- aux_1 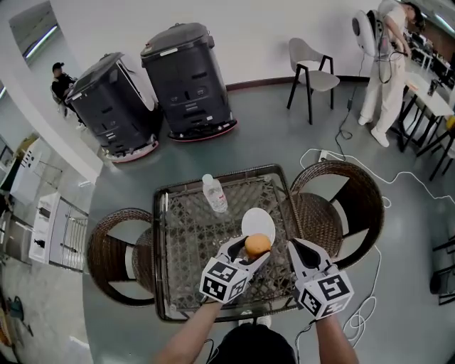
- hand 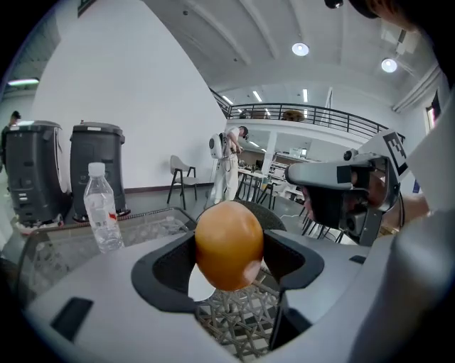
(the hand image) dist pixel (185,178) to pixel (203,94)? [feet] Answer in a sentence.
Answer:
Going straight from pixel (185,178) to pixel (203,94) covers 6.0 ft.
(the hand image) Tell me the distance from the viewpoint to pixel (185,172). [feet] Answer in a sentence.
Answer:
The z-distance from the camera to pixel (185,172) is 7.3 ft.
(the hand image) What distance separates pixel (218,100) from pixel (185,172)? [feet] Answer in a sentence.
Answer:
The vector from pixel (218,100) to pixel (185,172) has a length of 13.1 ft.
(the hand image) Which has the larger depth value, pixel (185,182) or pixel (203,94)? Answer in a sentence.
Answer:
Of pixel (185,182) and pixel (203,94), the one farther from the camera is pixel (203,94).
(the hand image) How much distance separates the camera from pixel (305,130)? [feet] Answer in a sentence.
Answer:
Judging by eye, pixel (305,130) is 9.6 ft from the camera.
